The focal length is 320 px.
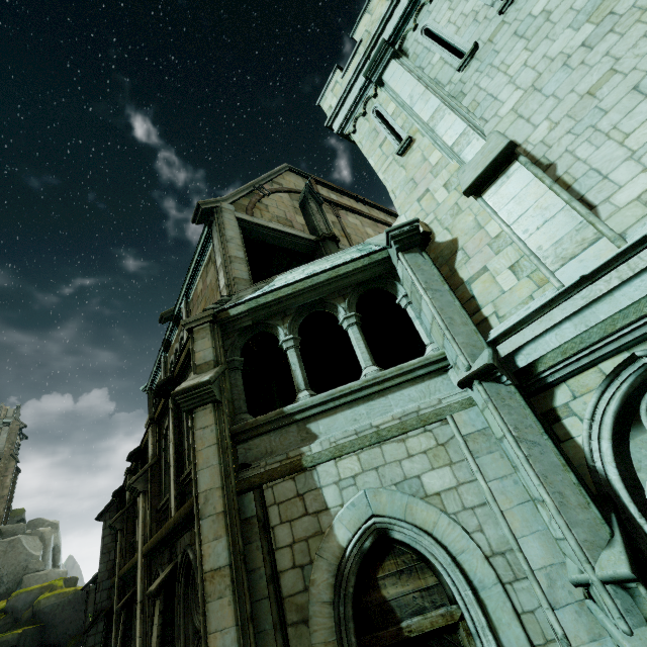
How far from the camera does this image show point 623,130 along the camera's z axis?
14.4 feet

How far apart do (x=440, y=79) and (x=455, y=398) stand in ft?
23.6

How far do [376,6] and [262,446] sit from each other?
40.1ft

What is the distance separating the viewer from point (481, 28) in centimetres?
670

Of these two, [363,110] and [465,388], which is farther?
[363,110]

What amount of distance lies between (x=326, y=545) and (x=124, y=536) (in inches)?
448

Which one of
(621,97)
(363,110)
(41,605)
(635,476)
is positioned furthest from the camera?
(41,605)

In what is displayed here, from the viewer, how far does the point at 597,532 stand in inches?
149

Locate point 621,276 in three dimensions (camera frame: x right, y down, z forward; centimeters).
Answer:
(363, -57, 395)

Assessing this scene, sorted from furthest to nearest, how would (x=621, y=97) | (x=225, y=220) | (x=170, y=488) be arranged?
(x=225, y=220) → (x=170, y=488) → (x=621, y=97)

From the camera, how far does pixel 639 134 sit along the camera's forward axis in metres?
4.23

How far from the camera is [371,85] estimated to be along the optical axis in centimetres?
938

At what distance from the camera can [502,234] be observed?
5.60 metres

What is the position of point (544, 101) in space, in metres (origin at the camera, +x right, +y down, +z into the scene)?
(3.67, -3.68, 5.37)

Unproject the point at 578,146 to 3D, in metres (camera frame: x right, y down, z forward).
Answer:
(3.80, -2.64, 4.82)

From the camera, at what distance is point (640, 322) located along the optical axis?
12.8ft

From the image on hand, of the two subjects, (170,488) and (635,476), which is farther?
(170,488)

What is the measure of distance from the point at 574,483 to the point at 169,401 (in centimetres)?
856

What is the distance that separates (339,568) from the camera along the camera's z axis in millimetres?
4473

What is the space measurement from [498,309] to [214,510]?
5526mm

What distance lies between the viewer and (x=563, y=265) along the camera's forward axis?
4.46m

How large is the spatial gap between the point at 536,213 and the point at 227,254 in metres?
8.07

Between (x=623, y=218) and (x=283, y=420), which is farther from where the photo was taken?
(x=283, y=420)
